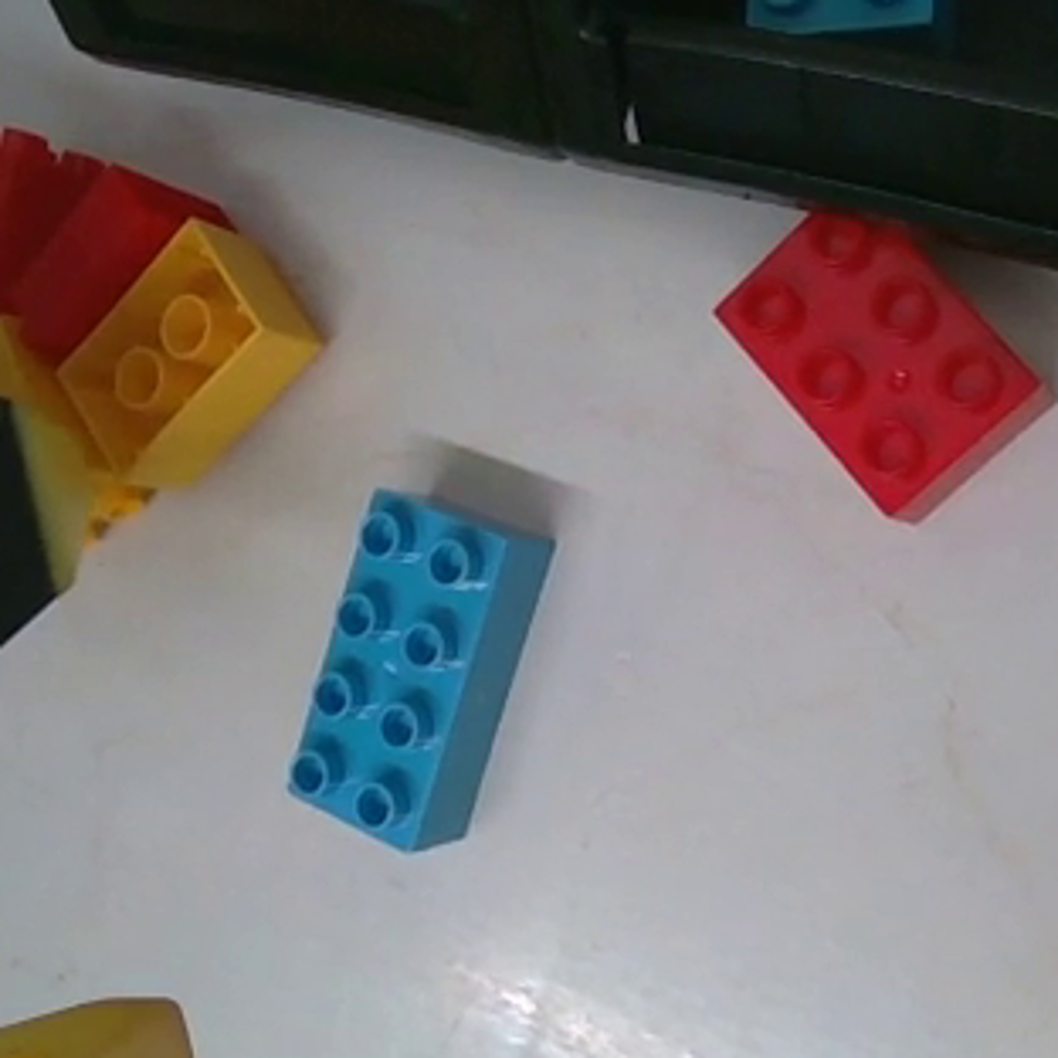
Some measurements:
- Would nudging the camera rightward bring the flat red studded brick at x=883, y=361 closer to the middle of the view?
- yes
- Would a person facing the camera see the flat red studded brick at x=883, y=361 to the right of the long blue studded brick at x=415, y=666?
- no
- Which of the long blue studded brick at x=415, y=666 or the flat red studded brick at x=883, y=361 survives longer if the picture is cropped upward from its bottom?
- the flat red studded brick
